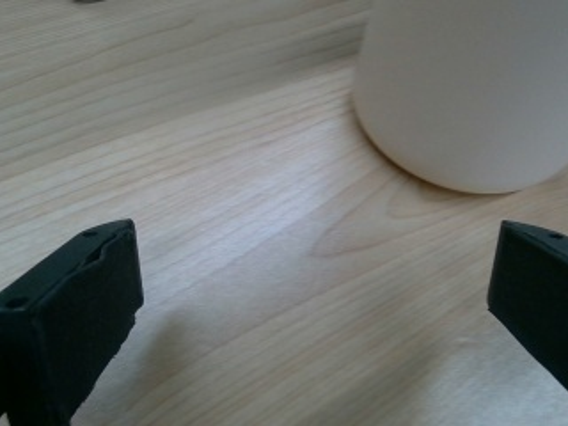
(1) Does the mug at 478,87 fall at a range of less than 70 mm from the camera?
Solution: No.
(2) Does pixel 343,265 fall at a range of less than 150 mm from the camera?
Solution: Yes.
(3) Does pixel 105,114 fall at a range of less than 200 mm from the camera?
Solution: Yes.
